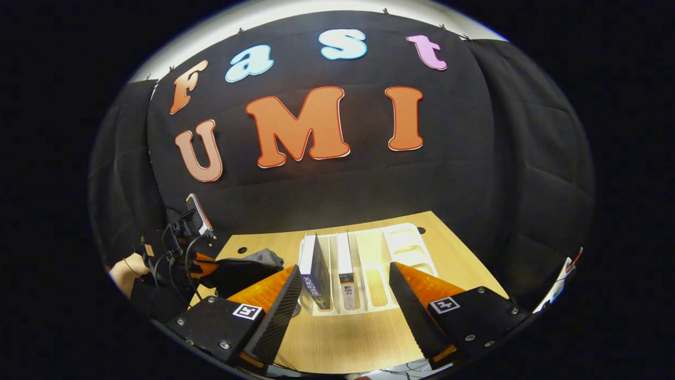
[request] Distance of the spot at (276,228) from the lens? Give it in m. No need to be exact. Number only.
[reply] 0.80
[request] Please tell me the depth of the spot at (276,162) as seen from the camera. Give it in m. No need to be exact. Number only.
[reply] 0.62
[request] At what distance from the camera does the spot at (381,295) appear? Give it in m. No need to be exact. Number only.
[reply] 0.42
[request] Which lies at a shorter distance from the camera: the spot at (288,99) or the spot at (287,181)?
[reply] spot at (288,99)
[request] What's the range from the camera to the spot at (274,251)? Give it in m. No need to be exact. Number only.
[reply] 0.69
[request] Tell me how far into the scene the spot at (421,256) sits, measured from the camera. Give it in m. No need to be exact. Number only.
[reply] 0.38
